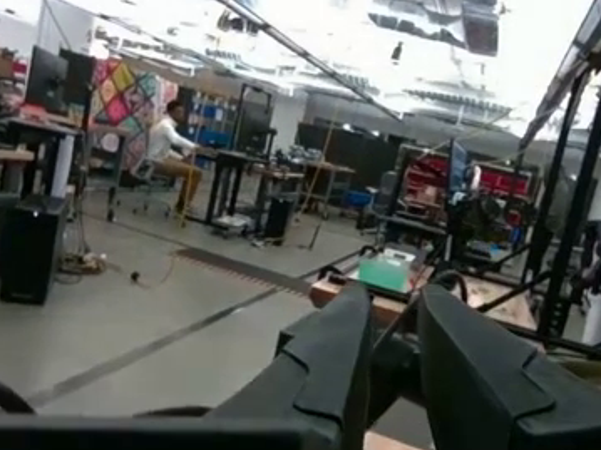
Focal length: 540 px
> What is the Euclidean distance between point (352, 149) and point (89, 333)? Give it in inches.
151.7 in
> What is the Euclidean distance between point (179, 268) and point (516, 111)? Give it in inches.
150.7 in
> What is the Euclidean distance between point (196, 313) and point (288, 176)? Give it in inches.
107.9 in
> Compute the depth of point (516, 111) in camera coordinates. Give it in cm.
565.9 cm
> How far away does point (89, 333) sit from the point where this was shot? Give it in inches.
125.8 in
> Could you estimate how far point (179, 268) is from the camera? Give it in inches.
187.8 in
